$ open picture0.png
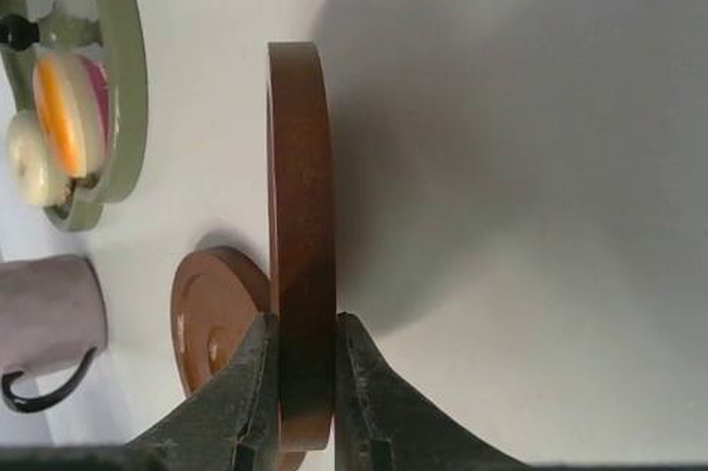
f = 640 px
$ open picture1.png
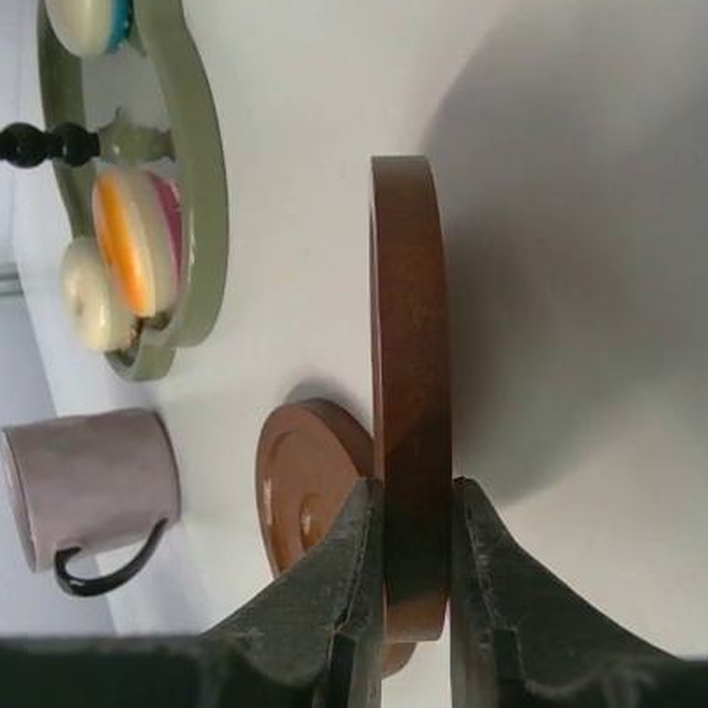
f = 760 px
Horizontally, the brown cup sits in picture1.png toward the left.
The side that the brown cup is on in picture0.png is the left.
